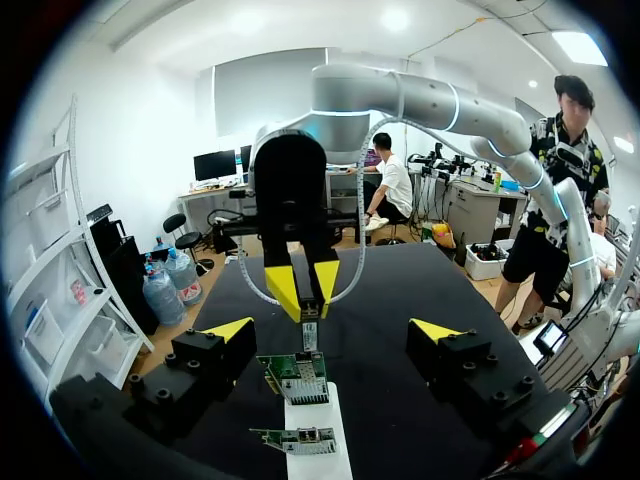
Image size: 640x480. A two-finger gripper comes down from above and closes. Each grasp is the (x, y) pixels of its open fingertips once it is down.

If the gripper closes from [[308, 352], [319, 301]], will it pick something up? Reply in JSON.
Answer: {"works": true}

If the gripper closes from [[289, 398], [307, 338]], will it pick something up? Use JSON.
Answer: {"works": false, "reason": "finger_hits_object"}

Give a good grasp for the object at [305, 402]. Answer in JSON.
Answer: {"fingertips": [[287, 341], [298, 307]]}

